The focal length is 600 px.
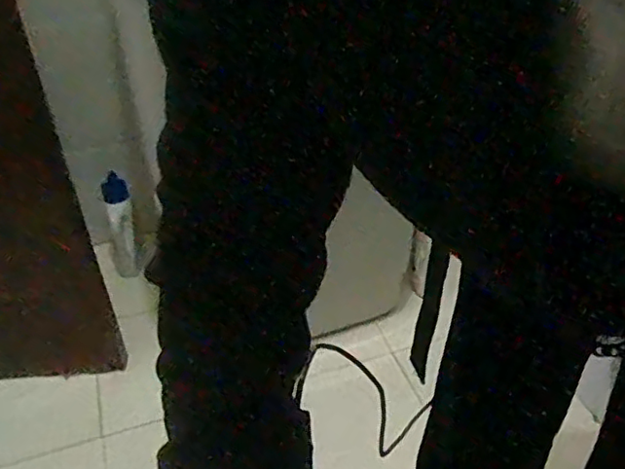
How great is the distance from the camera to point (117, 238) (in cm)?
141.5

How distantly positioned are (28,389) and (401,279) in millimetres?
829

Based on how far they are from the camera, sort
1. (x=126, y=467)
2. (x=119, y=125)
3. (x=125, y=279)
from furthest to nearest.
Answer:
(x=125, y=279) → (x=119, y=125) → (x=126, y=467)

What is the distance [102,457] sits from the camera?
45.58 inches

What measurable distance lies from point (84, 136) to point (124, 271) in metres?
0.346

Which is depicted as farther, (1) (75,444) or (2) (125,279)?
(2) (125,279)

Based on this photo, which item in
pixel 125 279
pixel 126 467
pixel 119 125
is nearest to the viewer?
pixel 126 467

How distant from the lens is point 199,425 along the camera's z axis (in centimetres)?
38.9

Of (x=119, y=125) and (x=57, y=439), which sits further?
(x=119, y=125)

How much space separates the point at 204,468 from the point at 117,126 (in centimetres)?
107.6

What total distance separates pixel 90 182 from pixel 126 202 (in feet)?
0.376

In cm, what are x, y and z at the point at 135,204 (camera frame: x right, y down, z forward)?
(-42.9, -7.2, 146.4)

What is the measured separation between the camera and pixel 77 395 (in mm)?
1245

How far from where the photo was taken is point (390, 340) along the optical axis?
1308 mm

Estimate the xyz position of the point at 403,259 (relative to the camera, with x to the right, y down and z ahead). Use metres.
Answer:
(0.202, 0.055, 1.339)

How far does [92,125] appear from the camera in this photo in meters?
1.311

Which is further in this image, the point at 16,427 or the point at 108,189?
the point at 108,189

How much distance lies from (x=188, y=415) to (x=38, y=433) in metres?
0.955

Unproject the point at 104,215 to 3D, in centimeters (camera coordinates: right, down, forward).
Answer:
(-47.8, -4.4, 138.8)

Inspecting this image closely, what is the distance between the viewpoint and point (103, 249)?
4.546 feet

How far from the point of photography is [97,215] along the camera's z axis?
1.366 metres

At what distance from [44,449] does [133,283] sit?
17.74 inches

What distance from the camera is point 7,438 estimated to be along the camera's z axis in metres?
1.166
